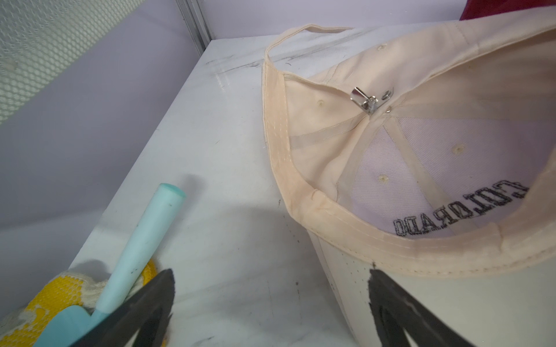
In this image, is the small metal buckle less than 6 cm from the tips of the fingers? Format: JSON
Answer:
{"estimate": false}
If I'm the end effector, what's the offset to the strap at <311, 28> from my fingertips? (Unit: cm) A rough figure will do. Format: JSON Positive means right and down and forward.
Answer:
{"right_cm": 7, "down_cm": -15, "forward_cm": 37}
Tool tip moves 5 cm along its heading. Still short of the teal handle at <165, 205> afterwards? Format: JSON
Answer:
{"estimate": true}
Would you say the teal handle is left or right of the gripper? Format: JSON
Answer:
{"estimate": "left"}
